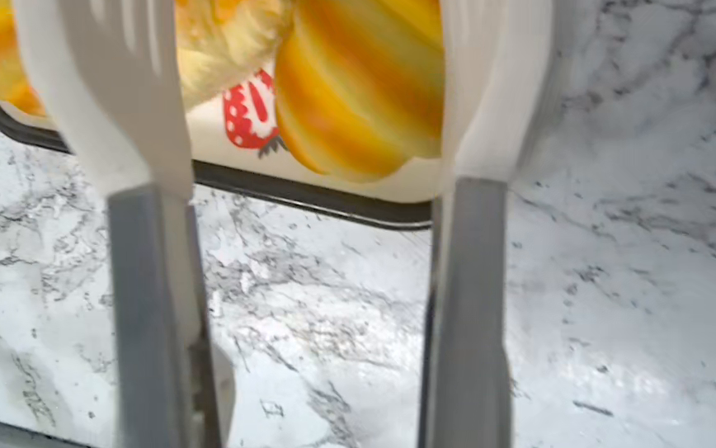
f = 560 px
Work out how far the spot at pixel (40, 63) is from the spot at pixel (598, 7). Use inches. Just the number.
6.7
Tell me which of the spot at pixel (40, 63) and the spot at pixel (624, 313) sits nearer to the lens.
spot at pixel (40, 63)
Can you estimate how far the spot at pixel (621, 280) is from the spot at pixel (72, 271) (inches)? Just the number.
9.6
